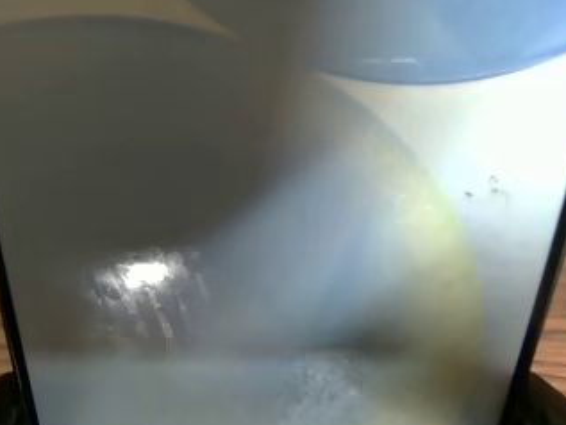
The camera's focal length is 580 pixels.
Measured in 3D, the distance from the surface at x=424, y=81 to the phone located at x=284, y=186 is 2 centimeters.
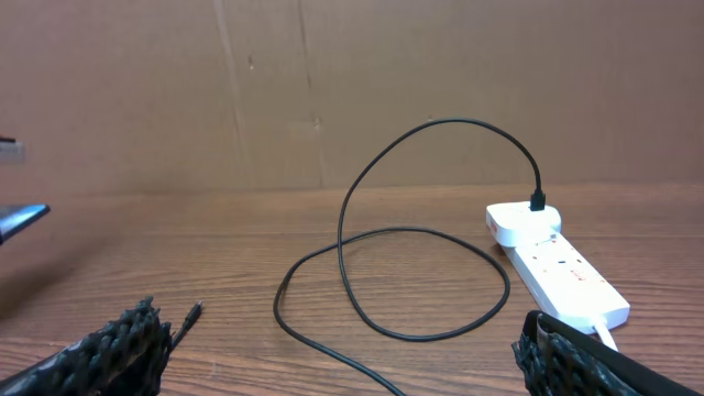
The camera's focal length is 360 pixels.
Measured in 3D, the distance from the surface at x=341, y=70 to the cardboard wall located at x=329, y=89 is 4 centimeters.
